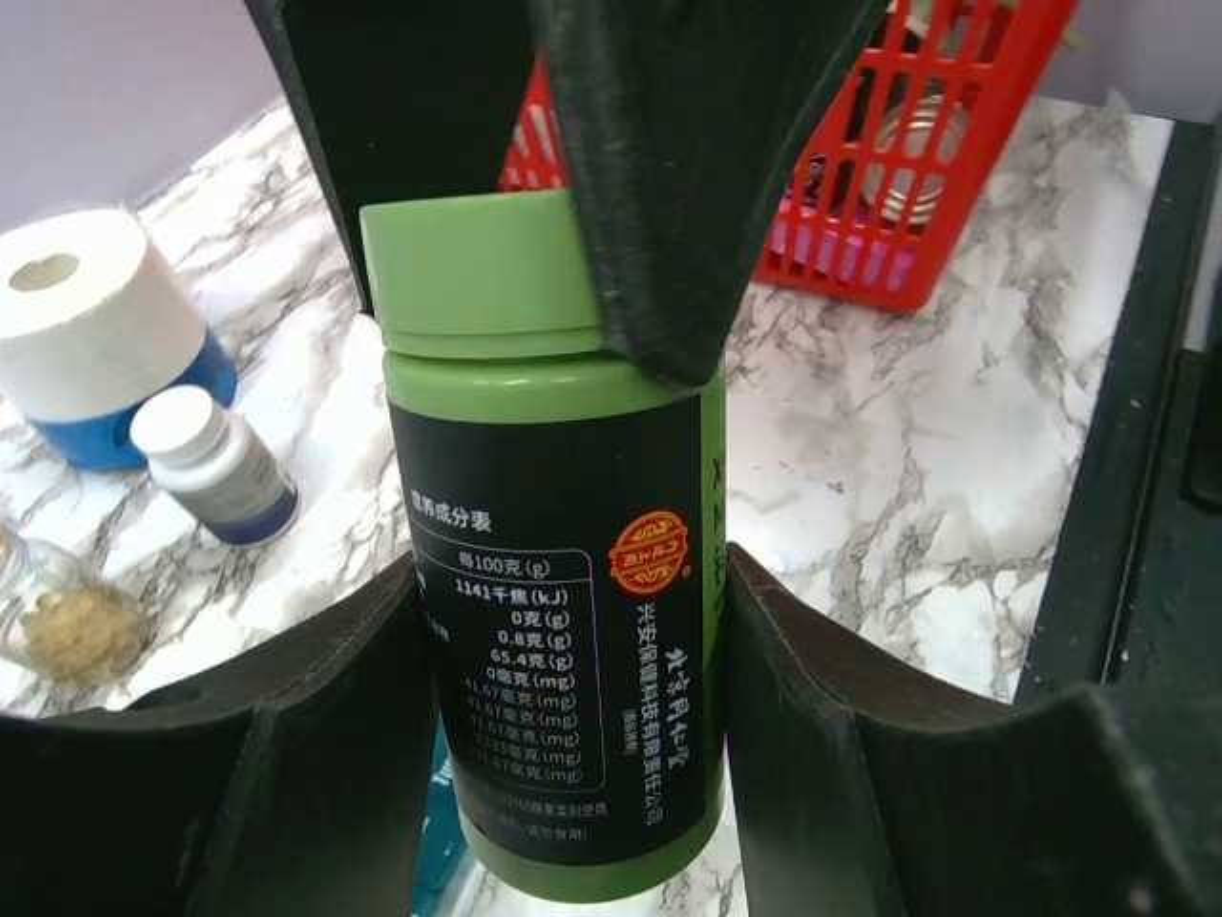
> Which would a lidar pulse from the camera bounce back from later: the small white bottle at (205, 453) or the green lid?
the small white bottle
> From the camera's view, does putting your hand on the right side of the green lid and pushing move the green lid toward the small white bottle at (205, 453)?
yes
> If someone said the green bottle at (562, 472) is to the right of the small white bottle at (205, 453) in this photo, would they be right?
yes
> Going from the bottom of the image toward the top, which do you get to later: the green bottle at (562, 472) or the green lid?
the green lid
